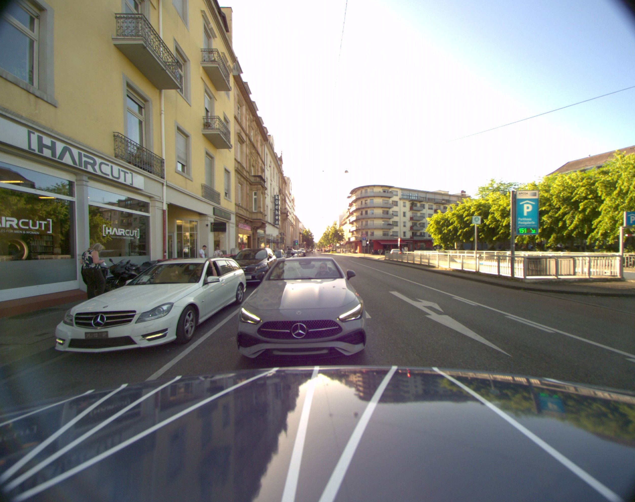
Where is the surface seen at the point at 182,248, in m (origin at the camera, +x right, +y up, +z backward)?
(-9.20, 0.19, -15.61)

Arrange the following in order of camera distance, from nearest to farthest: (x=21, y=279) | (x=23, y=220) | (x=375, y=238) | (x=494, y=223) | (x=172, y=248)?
(x=21, y=279)
(x=23, y=220)
(x=172, y=248)
(x=494, y=223)
(x=375, y=238)

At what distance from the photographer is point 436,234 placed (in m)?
33.7

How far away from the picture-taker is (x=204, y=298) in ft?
15.2

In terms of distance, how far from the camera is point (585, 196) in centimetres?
1688

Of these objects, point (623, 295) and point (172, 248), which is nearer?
point (623, 295)

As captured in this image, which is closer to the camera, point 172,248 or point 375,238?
point 172,248

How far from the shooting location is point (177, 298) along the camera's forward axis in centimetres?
415

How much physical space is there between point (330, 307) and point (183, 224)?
15.8 metres

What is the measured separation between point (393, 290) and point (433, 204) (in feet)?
232

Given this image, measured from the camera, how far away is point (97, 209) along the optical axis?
7296 millimetres

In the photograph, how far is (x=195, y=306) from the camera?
14.1ft

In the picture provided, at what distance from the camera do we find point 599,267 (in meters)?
9.50

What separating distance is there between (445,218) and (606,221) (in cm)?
1776

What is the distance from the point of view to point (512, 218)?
33.7 ft

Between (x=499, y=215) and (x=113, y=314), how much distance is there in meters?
31.1

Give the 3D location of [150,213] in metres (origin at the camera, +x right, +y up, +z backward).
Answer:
(-6.96, 1.56, -9.54)

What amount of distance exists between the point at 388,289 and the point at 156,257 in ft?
31.8

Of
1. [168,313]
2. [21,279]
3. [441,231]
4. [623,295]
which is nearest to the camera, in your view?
[168,313]

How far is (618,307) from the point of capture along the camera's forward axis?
646 centimetres

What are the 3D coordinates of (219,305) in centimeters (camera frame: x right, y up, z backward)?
(-228, -127, -536)

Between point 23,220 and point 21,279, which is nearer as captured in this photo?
point 21,279

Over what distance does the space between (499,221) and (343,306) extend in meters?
29.2
